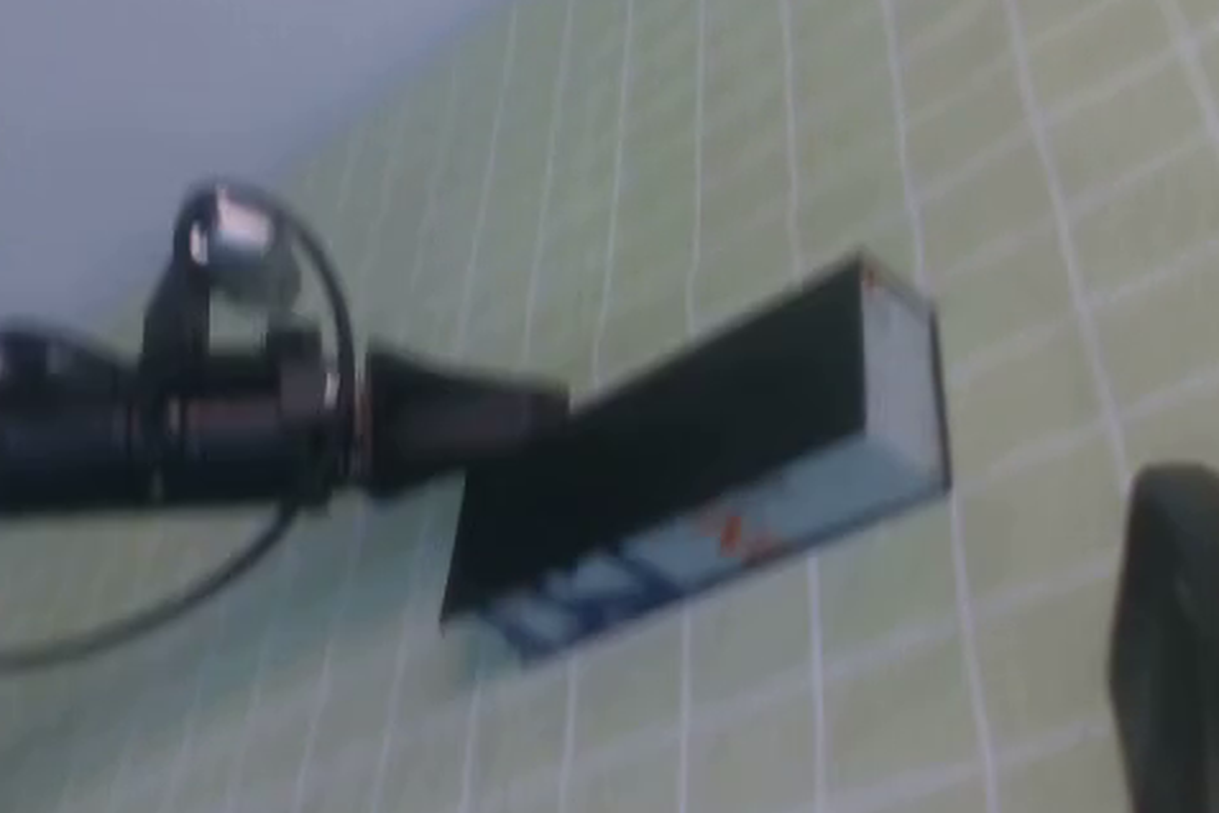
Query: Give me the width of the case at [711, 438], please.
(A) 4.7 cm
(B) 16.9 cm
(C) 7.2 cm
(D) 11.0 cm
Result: (C) 7.2 cm
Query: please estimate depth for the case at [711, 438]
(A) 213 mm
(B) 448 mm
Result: (B) 448 mm
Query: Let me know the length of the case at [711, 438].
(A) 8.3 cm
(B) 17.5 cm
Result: (B) 17.5 cm
